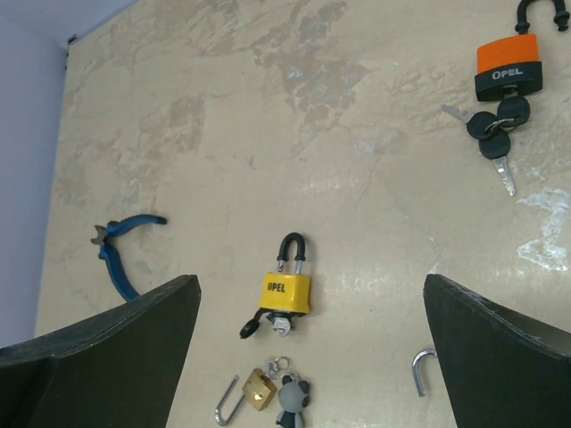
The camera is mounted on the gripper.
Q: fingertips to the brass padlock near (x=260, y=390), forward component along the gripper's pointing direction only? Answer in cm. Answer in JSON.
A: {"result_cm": 5.4}
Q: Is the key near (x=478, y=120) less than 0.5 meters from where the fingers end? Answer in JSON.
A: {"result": true}
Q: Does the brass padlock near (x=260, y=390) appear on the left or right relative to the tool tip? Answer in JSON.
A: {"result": "left"}
